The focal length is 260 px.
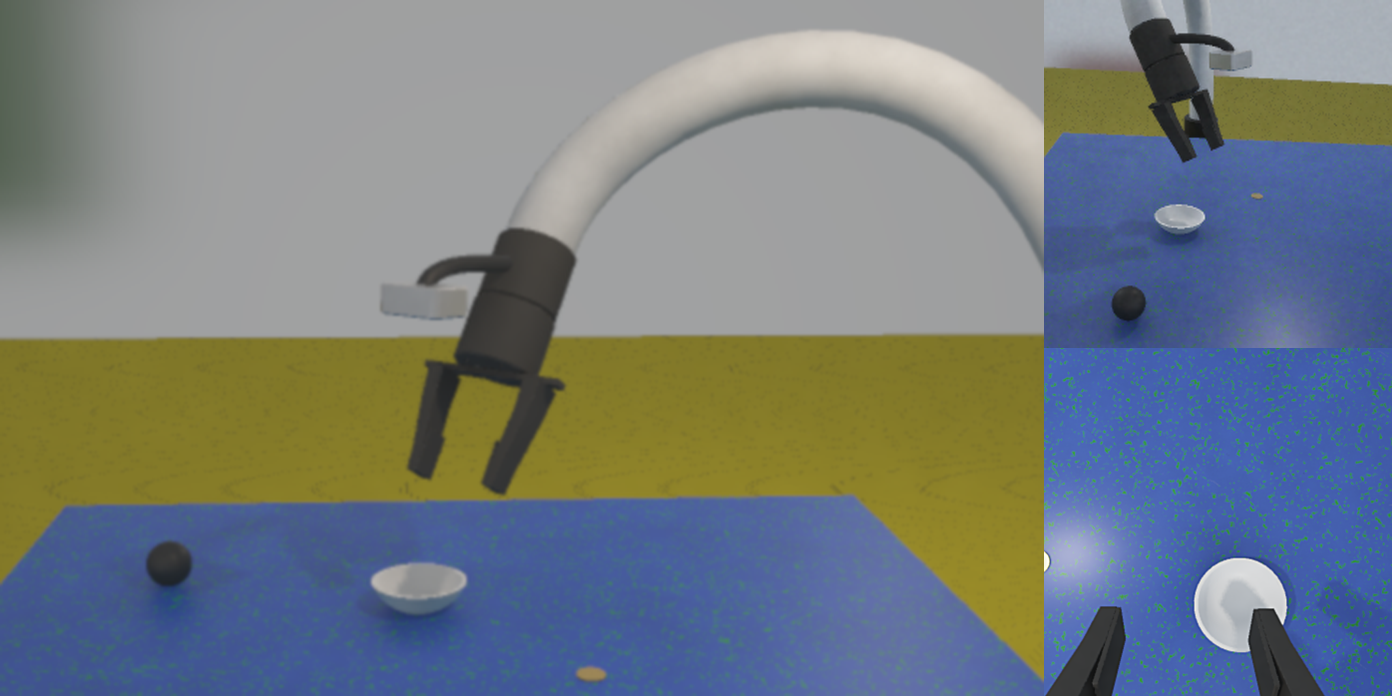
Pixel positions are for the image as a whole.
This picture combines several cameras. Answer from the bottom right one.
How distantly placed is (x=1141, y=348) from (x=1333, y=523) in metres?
0.256

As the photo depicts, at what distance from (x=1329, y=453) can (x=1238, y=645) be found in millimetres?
199

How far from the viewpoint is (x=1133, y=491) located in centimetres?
24.8

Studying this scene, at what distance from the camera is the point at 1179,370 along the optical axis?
26.5 centimetres

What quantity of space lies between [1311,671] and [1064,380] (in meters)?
0.365

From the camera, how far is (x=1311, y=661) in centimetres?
25.0

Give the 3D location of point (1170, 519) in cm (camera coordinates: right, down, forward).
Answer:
(-4.6, -0.3, 24.9)

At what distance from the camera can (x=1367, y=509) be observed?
27.0 centimetres

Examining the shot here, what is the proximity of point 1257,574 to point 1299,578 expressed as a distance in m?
0.044

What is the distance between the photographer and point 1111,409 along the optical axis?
9.99 inches

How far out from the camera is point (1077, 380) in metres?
0.253

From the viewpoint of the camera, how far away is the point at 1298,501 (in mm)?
264

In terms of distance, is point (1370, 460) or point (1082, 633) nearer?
point (1082, 633)

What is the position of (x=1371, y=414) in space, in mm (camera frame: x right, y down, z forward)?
(148, -105, 281)

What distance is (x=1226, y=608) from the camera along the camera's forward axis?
9.55 inches

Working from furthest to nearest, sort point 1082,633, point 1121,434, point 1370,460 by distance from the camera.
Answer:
point 1370,460
point 1121,434
point 1082,633
